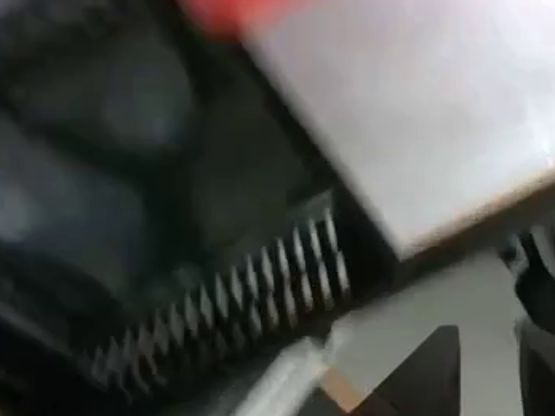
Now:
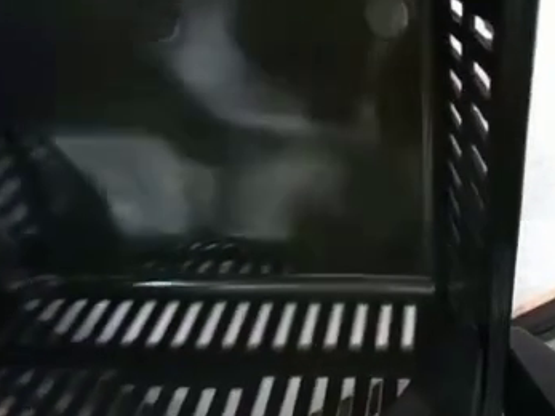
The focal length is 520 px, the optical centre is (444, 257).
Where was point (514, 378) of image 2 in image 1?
on the gripper
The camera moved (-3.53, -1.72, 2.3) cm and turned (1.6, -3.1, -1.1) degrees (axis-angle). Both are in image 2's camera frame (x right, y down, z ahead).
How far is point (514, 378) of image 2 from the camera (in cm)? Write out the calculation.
Same point in image 1: it moves with the camera, so can't triangulate
Depth by eye ~ 8.5 cm
